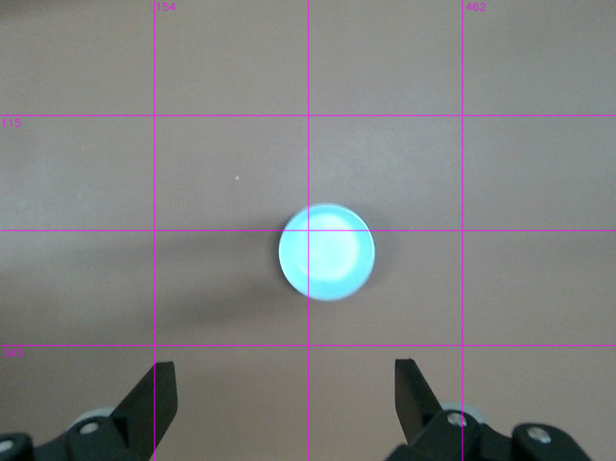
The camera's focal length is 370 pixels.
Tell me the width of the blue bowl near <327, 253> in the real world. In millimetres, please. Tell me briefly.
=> The estimated width of the blue bowl near <327, 253> is 126 mm.
